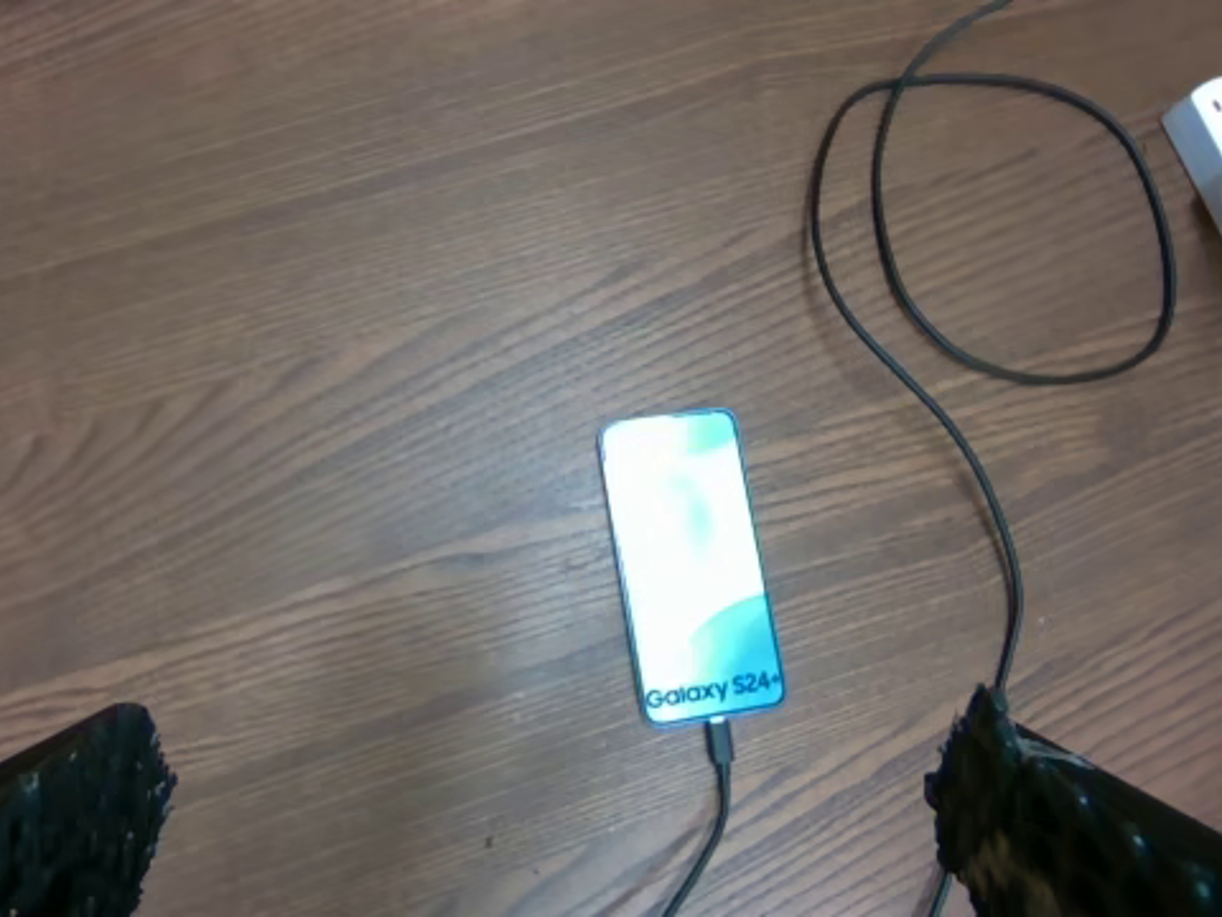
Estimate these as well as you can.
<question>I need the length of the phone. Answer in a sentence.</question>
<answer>It comes to about 15.9cm.</answer>
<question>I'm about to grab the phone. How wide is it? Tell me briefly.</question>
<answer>Approximately 7.3cm.</answer>
